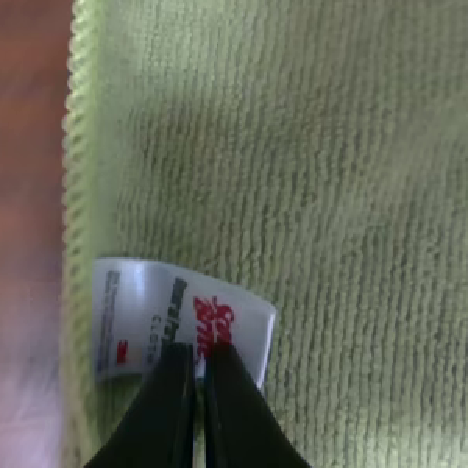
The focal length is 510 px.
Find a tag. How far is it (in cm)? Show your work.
Position in the image: (163, 304)
Endpoints: (94, 318), (273, 327)
Size in the image = √((273 - 94)² + (327 - 318)²) = 179 px
True size ≈ 3.2 cm
Distance from the camera = focal length × true size / size in the image = 510 × 3.2 / 179 = 9.1 cm
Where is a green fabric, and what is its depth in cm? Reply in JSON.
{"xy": [381, 103], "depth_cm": 9.0}
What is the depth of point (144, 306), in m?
0.090
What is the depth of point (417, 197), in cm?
9.2
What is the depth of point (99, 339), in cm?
8.7
